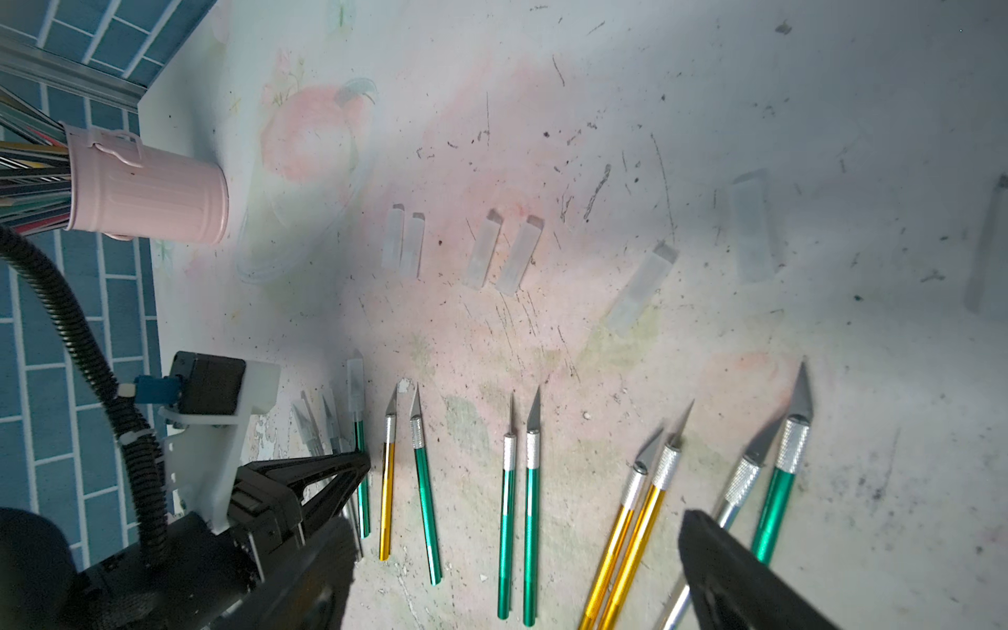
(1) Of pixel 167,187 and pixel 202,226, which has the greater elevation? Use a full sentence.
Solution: Of pixel 167,187 and pixel 202,226, pixel 167,187 is higher.
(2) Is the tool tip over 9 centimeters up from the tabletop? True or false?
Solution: True
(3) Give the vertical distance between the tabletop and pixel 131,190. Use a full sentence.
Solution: Relative to the tabletop, the height of pixel 131,190 is 8 centimeters.
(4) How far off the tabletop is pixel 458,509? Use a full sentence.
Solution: Measured up from the tabletop, pixel 458,509 is at 0 centimeters.
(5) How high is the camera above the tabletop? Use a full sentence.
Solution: The lens's height over the tabletop is 19 centimeters.
